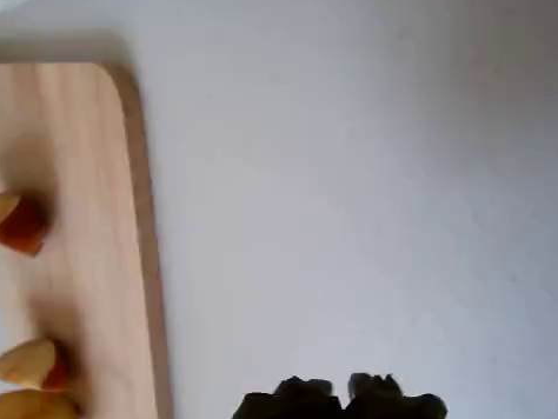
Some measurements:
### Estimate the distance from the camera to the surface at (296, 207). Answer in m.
0.135 m.

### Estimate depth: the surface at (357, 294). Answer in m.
0.132 m.

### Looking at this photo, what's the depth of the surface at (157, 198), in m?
0.167 m.

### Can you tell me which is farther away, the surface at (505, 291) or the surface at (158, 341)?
The surface at (158, 341).

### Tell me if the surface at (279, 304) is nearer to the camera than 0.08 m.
No.

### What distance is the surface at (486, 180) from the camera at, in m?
0.105 m.

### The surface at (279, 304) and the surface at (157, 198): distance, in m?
0.067 m.

